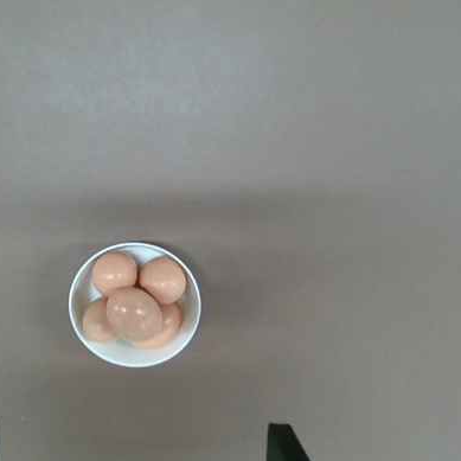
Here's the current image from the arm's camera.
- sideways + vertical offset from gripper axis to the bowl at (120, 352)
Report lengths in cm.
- Left by 3.0 centimeters / down by 5.2 centimeters.
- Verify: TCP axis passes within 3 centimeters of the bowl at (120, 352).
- No.
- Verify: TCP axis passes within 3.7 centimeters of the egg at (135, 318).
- Yes.
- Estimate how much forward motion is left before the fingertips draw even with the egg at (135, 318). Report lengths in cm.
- About 22.8 centimeters.
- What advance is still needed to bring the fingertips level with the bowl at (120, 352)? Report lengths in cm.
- About 26.3 centimeters.
